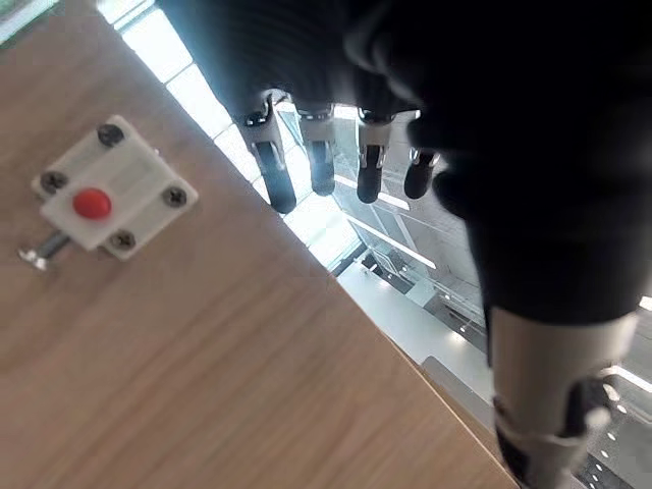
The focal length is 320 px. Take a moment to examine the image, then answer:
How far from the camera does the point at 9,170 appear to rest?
0.10 meters

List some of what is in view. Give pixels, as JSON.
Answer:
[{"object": "white latch plate", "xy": [107, 199]}]

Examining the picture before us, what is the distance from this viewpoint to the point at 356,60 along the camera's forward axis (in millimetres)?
66

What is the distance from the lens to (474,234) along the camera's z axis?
0.06 metres

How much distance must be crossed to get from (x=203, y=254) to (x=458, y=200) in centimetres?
9.0

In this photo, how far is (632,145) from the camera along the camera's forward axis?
45mm

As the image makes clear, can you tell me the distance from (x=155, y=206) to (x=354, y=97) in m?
0.07

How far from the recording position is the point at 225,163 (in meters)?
0.12

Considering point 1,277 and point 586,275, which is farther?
point 1,277

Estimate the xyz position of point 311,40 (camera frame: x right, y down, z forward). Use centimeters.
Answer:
(-0.5, -4.6, 6.5)

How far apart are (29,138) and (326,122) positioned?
0.11 metres

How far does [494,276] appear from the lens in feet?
0.21

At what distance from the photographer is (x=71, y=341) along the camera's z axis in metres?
0.11

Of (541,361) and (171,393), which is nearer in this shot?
(541,361)

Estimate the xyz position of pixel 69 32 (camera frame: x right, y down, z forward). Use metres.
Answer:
(-0.083, -0.073, 0.099)

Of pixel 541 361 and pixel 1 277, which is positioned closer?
pixel 541 361

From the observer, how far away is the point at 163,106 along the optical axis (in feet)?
0.36

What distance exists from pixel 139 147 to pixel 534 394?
13.1 cm
